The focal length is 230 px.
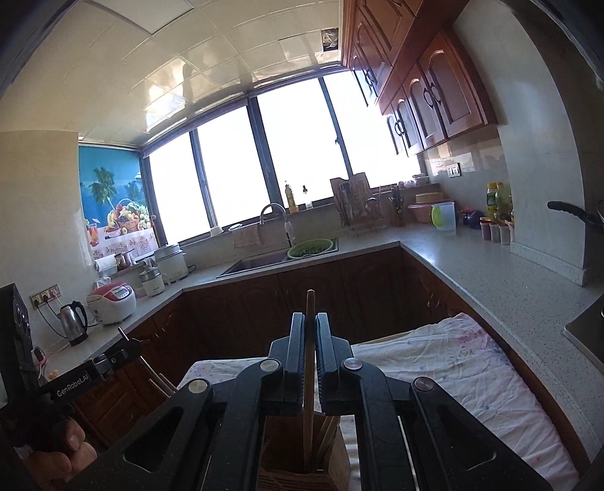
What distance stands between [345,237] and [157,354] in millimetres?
1446

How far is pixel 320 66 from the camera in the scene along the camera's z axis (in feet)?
4.97

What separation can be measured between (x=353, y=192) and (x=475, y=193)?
2.623 feet

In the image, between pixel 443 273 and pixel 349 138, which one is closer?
pixel 443 273

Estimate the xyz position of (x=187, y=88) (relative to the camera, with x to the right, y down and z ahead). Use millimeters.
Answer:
(-949, -1359, 1295)

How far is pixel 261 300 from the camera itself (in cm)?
137.0

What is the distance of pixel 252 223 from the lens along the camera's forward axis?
195.1cm

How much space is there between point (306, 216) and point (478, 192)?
3.984ft

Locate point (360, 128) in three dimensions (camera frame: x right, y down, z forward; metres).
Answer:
(0.453, -1.103, 1.708)

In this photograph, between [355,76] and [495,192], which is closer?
[495,192]

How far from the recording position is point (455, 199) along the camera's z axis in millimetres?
1342

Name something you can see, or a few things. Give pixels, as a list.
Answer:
- wooden chopstick (310,340)

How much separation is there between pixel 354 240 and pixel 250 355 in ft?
3.46

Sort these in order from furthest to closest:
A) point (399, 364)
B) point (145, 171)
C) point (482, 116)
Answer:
point (145, 171), point (482, 116), point (399, 364)

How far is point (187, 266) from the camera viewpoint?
1994mm

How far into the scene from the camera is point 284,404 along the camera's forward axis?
0.07 m

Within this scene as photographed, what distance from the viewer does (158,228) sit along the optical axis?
2.07 meters

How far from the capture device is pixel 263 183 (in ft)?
6.31
